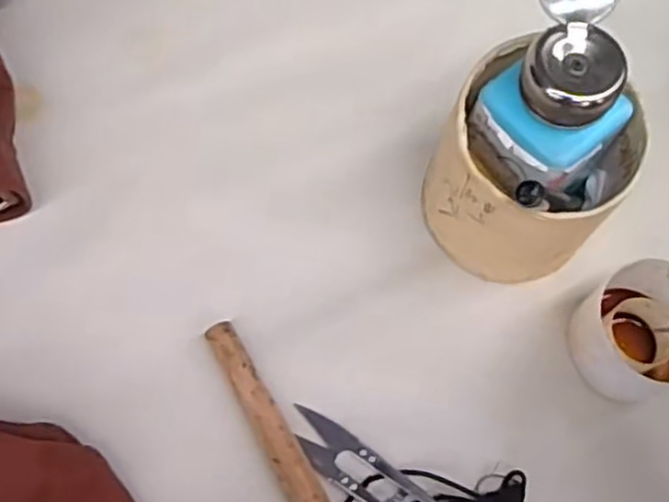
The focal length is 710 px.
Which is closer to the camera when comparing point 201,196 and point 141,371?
point 141,371

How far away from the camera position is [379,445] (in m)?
0.330

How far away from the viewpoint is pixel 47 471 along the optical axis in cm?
29.8

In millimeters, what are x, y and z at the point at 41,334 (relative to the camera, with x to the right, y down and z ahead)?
(-140, 40, 343)

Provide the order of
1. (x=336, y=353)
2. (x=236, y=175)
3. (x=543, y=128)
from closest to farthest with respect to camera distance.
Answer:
(x=543, y=128) < (x=336, y=353) < (x=236, y=175)

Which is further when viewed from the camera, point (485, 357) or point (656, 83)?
point (656, 83)

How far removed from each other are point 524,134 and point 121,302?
0.204m

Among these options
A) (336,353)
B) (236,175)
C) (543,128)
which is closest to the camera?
(543,128)

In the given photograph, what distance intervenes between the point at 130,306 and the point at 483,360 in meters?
0.176

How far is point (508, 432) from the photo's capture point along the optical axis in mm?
334

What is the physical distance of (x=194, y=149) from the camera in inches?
15.33

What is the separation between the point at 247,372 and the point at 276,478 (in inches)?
1.97

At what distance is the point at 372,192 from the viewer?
37.6 cm

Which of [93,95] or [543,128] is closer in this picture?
[543,128]

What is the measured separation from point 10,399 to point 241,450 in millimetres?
112

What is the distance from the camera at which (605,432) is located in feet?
1.098

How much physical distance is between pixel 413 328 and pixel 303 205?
0.087m

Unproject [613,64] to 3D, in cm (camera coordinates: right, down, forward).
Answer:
(11.3, -7.5, 29.1)

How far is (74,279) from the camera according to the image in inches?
13.91

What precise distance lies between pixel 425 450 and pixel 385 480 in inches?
0.94

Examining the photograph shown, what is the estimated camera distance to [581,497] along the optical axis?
328 mm

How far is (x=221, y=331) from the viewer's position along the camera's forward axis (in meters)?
0.336

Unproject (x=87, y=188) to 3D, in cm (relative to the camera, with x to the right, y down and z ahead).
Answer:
(-12.7, -3.1, 37.5)
